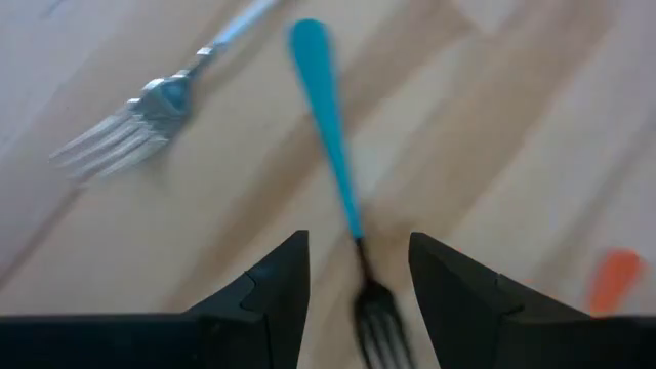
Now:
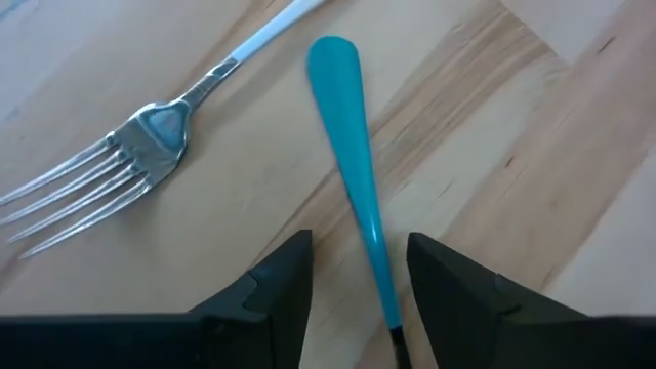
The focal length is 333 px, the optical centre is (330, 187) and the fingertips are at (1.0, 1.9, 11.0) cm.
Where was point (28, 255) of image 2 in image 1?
[83, 187]
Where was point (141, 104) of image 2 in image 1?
[152, 78]
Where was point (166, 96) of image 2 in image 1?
[171, 71]
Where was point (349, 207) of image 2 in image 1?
[320, 144]
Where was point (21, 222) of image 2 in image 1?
[76, 164]
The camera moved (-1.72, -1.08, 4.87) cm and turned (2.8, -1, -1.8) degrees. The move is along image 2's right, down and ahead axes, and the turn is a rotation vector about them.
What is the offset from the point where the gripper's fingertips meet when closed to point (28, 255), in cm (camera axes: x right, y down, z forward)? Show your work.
In image 1: (83, 187)
Lens distortion: small
Corrected for the turn = (83, 187) rotated by (-2.8, 1, 1.8) degrees = (92, 196)
Shift in x = 92 - 28 = 64 px
Pixels from centre = 92 - 330 = -238 px
Depth = (focal length · move right - pixels from centre · move ahead) / shift = (333 · (-1.72) - (-238) · 4.87) / 64 = (-572.76 - (-1159.06)) / 64 = 586.3 / 64 = 9.2 cm
Right of the camera ≈ -8.5 cm
Down from the camera ≈ 1.9 cm
From the fingertips = (right, down, depth) - fingertips = (-8.5, 1.9, 9.2) - (1.0, 1.9, 11.0) = (-9.5, 0.0, -1.8) cm
Between the fingers? no
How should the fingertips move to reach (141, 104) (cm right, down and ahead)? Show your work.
In image 1: (152, 78)
Lens distortion: small
Corrected for the turn = (152, 78) rotated by (-2.8, 1, 1.8) degrees = (165, 91)
Shift in x = 165 - 141 = 24 px
Pixels from centre = 165 - 330 = -165 px
Depth = (focal length · move right - pixels from centre · move ahead) / shift = (333 · (-1.72) - (-165) · 4.87) / 24 = (-572.76 - (-803.55)) / 24 = 230.79 / 24 = 9.6 cm
Right of the camera = (x - centre x) · depth / focal length = (141 - 330) · 9.6 / 333 = -5.4 cm
Down from the camera = (y - centre y) · depth / focal length = (104 - 187) · 9.6 / 333 = -2.4 cm
From the fingertips = (right, down, depth) - fingertips = (-5.4, -2.4, 9.6) - (1.0, 1.9, 11.0) = (-6.4, -4.3, -1.4) cm
Between the fingers? no
